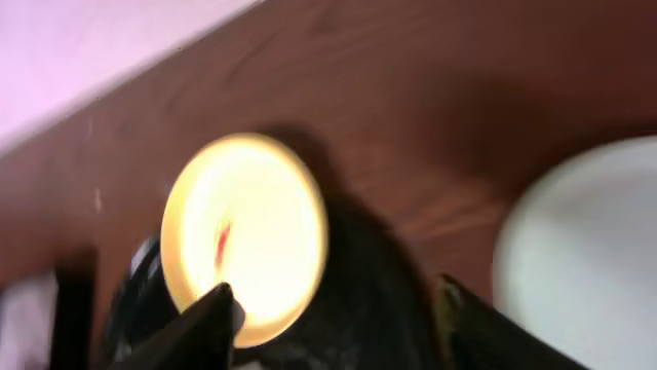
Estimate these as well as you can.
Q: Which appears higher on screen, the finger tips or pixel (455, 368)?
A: The finger tips.
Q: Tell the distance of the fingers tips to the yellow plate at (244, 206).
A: 9.6 inches.
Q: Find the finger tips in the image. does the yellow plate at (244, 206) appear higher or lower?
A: Higher.
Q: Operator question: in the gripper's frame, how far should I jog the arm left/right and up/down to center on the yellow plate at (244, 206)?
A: Left by 3.2 inches, down by 3.3 inches.
